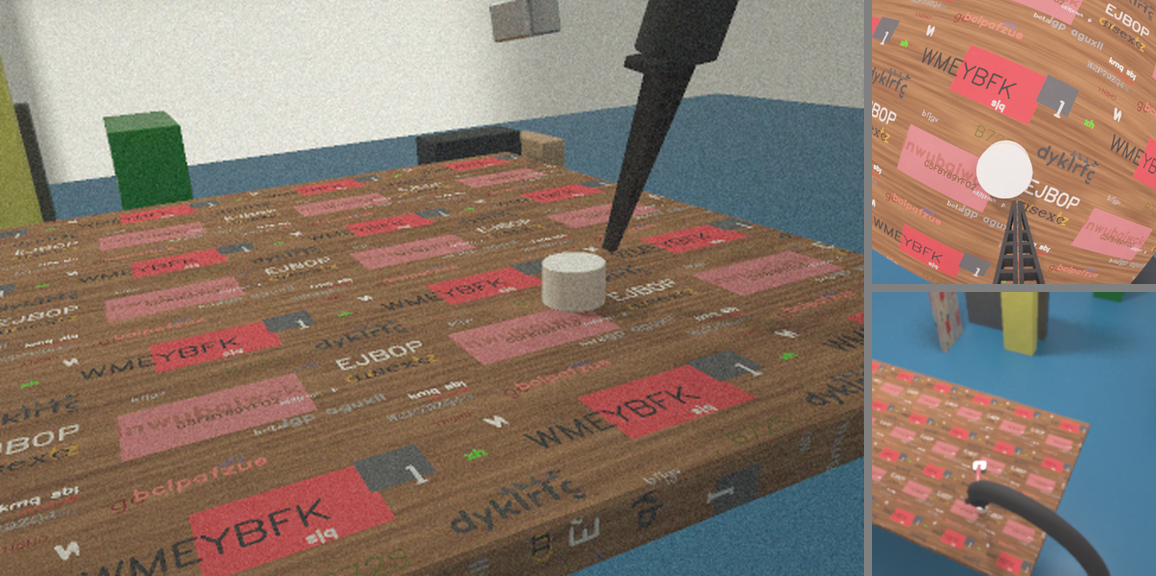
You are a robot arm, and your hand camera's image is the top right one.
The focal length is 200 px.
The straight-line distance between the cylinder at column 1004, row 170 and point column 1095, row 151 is 8.4 cm.
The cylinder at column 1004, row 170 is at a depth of 13.9 cm.
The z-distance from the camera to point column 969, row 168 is 16.7 cm.
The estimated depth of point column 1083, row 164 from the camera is 16.6 cm.
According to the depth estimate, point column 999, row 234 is 17.5 cm from the camera.
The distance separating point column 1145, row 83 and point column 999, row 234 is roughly 20.5 cm.
